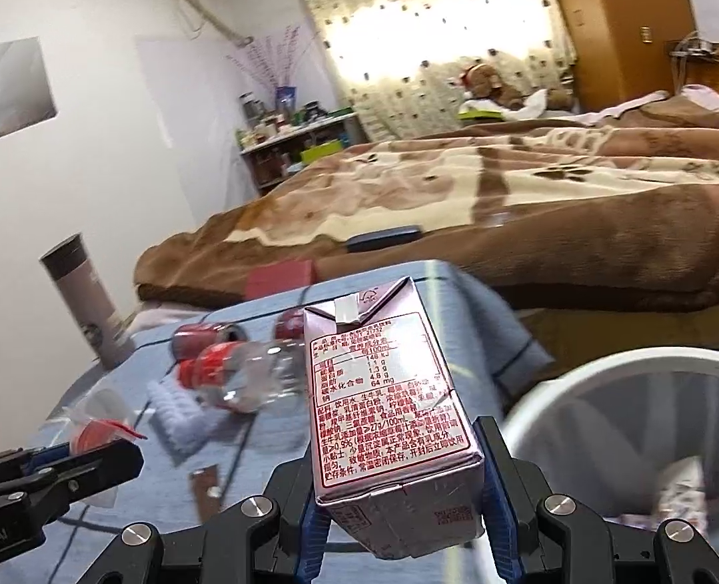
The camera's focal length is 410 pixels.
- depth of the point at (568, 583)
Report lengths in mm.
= 48
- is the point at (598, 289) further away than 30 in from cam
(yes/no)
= No.
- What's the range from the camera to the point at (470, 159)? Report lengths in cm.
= 109.7
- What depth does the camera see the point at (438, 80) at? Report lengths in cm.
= 236.5
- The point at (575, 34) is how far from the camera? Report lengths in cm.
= 180.4
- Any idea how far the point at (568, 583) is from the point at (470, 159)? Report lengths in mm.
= 1166
